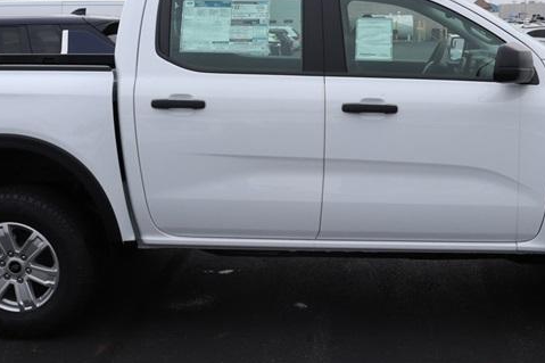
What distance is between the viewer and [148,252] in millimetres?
6397

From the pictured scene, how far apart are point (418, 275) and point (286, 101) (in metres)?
1.98

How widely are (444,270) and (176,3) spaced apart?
2.65 m

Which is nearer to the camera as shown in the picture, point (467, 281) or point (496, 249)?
point (496, 249)

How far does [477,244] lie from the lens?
4.33 m

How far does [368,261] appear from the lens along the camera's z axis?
5982 mm

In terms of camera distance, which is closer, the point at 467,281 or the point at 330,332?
the point at 330,332

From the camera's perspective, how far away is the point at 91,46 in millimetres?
9330

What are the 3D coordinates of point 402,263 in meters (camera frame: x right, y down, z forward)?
(0.94, 0.59, 5.96)

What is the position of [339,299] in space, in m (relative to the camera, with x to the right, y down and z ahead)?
(0.42, 0.74, 5.19)

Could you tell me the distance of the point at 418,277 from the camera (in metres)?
5.62

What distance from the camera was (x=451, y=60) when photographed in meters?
4.26

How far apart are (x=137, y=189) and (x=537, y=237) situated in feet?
6.96

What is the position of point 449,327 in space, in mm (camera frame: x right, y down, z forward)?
(1009, 828, 4678)

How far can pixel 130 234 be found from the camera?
452 centimetres

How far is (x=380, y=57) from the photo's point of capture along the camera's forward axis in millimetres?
4294

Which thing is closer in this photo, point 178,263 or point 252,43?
point 252,43

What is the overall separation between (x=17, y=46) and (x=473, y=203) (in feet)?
20.9

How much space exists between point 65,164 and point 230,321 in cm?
130

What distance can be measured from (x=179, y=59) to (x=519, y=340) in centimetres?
237

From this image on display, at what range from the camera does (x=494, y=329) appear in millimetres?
4637
